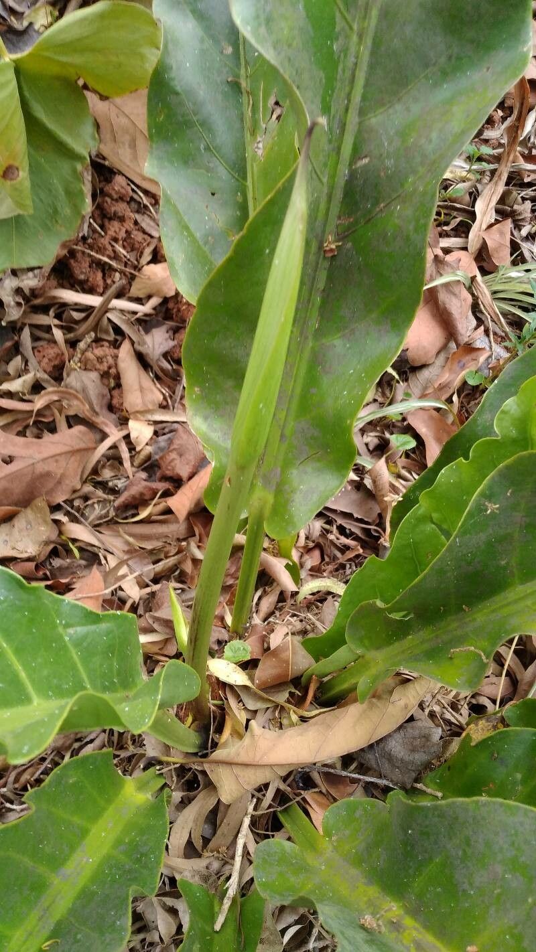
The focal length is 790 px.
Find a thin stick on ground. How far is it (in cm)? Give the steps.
Location: (235, 866)
Edges: (218, 931), (253, 797)
Apparent size = sqrt((253 - 218)^2 + (931 - 797)^2) = 138 px
Real size: about 8.2 cm
Depth = focal length * real size / apparent size = 790 * 8.2 / 138 = 46.9 cm
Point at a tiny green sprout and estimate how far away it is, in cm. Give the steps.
Location: (178, 622)
Edges: (171, 586), (185, 653)
Apparent size = sqrt((185 - 171)^2 + (653 - 586)^2) = 68 px
Real size: about 4.3 cm
Depth = focal length * real size / apparent size = 790 * 4.3 / 68 = 50.0 cm
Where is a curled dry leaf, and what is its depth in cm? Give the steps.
Location: (311, 738)
Edges: (210, 778), (431, 685)
Apparent size = sqrt((431 - 210)^2 + (778 - 685)^2) = 240 px
Real size: about 14.9 cm
Depth = focal length * real size / apparent size = 790 * 14.9 / 240 = 49.0 cm
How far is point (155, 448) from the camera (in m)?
0.638
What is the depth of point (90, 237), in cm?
64.9
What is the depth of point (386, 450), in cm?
67.3
